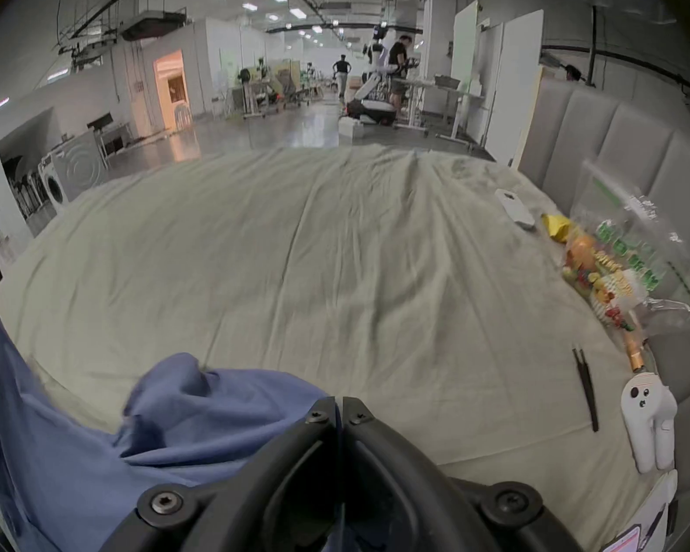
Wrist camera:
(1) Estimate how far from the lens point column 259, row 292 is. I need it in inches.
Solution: 10.7 in.
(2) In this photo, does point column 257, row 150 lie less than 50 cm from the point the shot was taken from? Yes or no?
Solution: No.
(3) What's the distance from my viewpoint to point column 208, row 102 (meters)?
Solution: 4.577 m.
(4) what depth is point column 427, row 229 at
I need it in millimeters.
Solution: 365 mm.
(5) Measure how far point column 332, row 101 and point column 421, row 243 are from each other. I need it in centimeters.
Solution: 611.9 cm.
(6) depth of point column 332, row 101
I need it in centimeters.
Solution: 491.0 cm.
